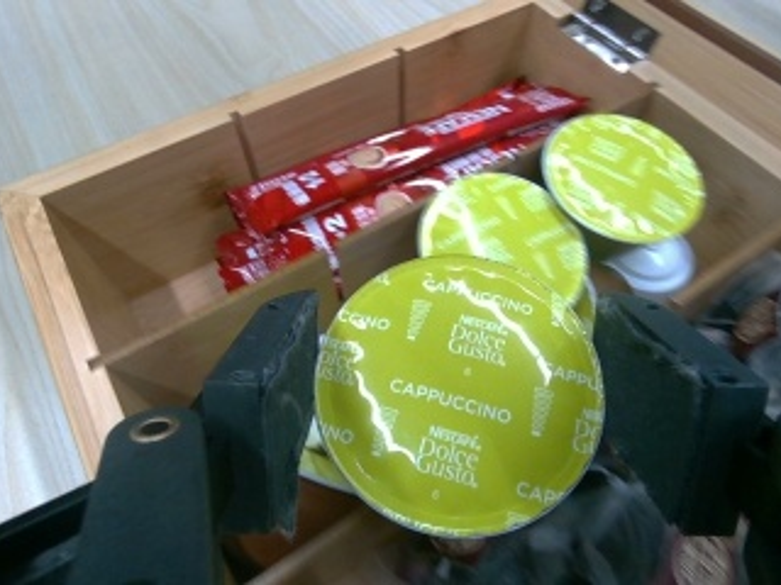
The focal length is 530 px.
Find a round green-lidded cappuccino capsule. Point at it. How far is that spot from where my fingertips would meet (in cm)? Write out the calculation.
Where the fingertips would meet: at (451, 323), depth: about 11.2 cm
Round green-lidded cappuccino capsule: at (455, 396), depth: about 7.9 cm
Ahead = object depth - fingertip depth = 7.9 - 11.2 = -3.3 cm
Right of the fingertips: about -0.2 cm
Down from the fingertips: about 0.9 cm
Distance = sqrt(ahead^2 + right^2 + down^2) = sqrt((-3.3)^2 + (-0.2)^2 + 0.9^2) = 3.4 cm
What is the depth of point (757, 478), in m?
0.07
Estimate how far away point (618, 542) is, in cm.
12.6
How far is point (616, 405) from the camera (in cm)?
8.7
